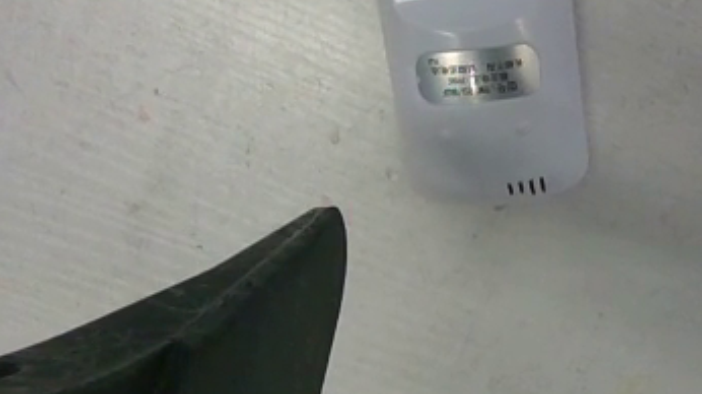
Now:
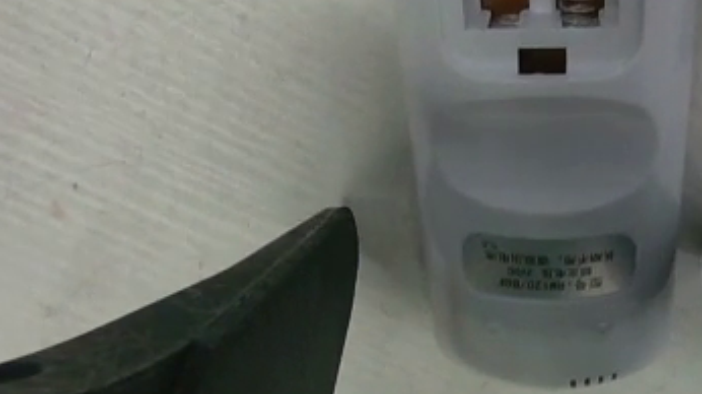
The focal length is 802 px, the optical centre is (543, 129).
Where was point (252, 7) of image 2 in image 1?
out of view
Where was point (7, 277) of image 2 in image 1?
[103, 180]
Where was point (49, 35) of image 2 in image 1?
out of view
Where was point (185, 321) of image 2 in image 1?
on the gripper
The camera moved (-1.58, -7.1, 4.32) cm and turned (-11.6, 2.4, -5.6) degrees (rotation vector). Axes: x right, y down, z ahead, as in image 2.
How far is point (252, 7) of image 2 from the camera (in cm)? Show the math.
Same point in image 1: out of view, so can't triangulate
Depth ≈ 13.2 cm
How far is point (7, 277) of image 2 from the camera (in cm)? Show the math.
Same point in image 1: (103, 180)
Lens distortion: too large to triangulate
Depth ≈ 16.1 cm
